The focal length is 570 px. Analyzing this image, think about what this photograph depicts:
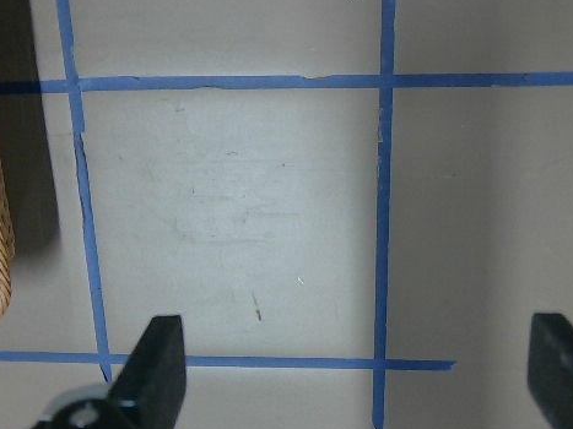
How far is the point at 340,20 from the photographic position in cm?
40.4

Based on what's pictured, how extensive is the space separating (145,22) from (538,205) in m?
0.324

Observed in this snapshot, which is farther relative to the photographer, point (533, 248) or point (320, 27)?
point (533, 248)

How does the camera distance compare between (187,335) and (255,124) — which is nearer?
(255,124)

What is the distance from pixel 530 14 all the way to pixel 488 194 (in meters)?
0.133

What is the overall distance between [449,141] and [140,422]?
356 millimetres

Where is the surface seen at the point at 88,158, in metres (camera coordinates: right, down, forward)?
(-0.154, -0.044, 0.455)

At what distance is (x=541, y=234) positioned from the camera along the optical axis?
437 mm

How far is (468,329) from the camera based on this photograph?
18.41 inches

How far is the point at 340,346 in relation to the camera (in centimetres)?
48.4

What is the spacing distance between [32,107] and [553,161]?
398 mm

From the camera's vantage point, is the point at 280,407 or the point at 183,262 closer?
the point at 183,262

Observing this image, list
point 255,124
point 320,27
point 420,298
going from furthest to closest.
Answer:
point 420,298 > point 255,124 > point 320,27

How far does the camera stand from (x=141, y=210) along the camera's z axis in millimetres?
464

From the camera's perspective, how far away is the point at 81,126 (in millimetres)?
447

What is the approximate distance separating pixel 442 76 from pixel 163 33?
20.6 centimetres

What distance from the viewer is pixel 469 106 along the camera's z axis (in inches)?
16.24

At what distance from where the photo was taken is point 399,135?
1.393 ft

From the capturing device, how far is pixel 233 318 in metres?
0.486

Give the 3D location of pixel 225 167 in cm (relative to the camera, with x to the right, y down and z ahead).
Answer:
(-4.7, -3.7, 44.6)

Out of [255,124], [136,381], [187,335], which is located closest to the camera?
[136,381]

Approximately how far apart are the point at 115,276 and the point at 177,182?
9.9 centimetres

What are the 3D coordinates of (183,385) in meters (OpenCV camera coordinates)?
(-0.026, 0.043, 0.149)
